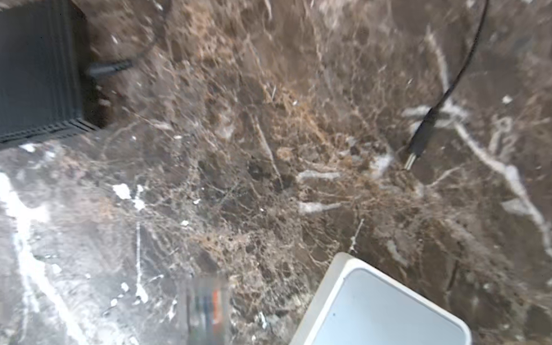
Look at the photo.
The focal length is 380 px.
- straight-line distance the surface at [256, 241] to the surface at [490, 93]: 15.2 cm
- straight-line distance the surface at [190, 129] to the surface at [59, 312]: 12.5 cm
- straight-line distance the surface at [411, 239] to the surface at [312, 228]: 5.4 cm
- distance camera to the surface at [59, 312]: 20.2 cm
